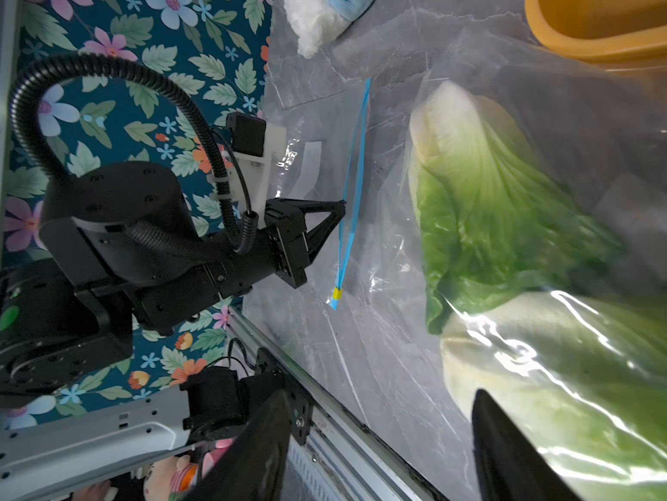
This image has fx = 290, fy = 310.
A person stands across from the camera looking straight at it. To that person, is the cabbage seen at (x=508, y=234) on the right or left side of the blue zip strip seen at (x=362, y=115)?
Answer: left
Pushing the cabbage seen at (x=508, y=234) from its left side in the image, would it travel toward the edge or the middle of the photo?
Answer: the edge
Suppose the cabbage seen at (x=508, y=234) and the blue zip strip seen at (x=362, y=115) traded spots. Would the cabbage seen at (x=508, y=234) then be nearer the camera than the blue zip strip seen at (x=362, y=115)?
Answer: no
